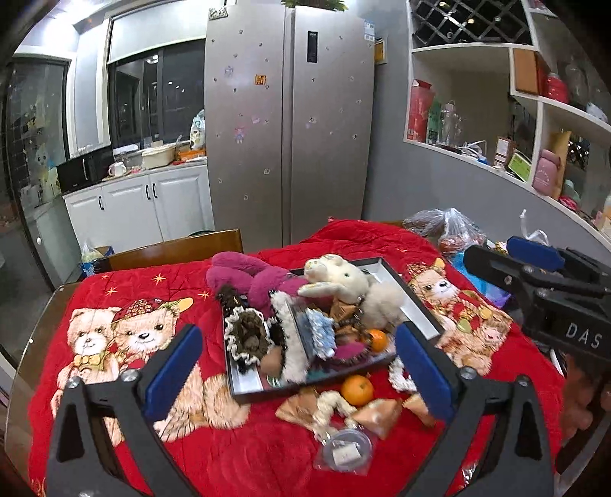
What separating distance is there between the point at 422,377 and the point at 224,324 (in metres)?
0.277

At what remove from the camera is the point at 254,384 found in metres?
0.268

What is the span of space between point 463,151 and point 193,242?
1019mm

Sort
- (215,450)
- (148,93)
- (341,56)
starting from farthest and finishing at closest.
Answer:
(148,93) > (341,56) > (215,450)

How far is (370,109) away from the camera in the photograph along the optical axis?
1.086 meters

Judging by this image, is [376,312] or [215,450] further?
[376,312]

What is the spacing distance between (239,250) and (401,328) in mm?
522

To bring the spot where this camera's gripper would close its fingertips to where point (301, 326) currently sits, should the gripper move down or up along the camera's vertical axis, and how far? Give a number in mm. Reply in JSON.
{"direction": "down", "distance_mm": 42}

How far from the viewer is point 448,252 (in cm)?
53.4

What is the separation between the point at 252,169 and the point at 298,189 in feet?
0.910

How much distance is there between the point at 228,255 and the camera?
0.382 metres

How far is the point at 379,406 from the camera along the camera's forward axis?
0.713 ft

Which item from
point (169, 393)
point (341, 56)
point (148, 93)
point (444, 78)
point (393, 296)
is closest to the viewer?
point (169, 393)

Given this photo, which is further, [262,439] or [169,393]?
[262,439]

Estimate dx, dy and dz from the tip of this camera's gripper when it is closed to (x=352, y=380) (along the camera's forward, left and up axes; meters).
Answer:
(0.122, -0.065, -0.117)

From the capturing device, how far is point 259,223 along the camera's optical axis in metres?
1.314

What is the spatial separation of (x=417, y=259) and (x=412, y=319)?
0.637 feet

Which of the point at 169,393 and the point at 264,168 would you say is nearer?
the point at 169,393

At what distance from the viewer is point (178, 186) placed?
4.666 feet

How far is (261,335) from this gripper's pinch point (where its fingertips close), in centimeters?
19.0

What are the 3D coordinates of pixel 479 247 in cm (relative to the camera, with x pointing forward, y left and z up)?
(11.0, -10.7, 0.5)

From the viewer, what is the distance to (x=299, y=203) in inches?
51.41

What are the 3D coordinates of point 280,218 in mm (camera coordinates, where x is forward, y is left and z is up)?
(1331, 108, 218)

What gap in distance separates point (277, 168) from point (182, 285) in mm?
912

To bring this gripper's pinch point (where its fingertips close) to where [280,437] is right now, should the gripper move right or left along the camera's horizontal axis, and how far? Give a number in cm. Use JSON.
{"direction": "left", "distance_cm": 2.2}

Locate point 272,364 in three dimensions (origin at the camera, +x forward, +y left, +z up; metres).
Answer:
(0.265, 0.033, -0.132)

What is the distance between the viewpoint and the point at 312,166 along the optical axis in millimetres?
1202
